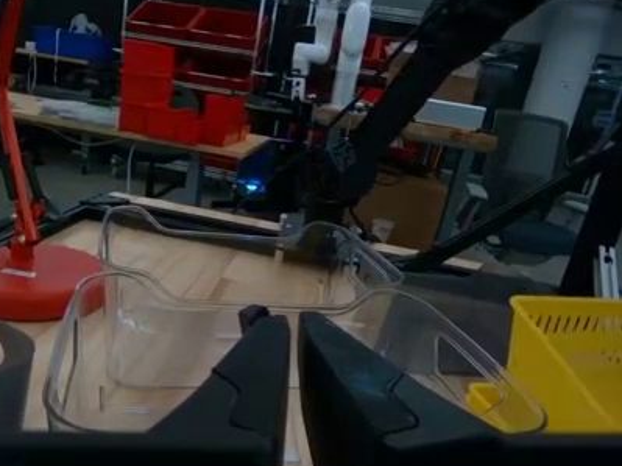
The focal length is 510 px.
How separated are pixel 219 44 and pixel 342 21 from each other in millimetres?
1391

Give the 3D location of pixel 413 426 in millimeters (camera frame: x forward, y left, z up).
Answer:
(62, -12, -23)

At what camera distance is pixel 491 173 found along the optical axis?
2.820 meters

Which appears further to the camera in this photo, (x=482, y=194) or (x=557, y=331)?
(x=482, y=194)

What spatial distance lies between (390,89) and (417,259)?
26.9 centimetres

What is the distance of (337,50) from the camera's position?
243.9 cm

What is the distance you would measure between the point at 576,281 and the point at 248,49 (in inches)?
126.50

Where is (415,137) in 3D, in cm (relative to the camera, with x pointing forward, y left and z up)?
(225.7, -44.2, 40.8)

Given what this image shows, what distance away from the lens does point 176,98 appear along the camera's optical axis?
7.432 ft

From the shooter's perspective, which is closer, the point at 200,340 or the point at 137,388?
the point at 137,388

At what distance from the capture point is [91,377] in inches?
15.21

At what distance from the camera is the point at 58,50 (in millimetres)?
3779

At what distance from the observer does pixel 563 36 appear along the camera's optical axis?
14.462 feet

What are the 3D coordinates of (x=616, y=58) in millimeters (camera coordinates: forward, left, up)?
(4441, -2468, 1418)

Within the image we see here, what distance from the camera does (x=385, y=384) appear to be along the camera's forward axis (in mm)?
73

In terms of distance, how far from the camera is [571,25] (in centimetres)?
437.5

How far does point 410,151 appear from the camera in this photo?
2597 millimetres

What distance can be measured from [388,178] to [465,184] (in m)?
0.346

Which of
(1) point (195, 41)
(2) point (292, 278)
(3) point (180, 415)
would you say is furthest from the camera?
(1) point (195, 41)

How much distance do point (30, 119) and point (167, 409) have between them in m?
2.120

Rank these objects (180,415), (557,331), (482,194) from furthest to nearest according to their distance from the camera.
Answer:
1. (482,194)
2. (557,331)
3. (180,415)

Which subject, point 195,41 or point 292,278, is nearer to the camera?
point 292,278

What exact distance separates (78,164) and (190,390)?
4142mm
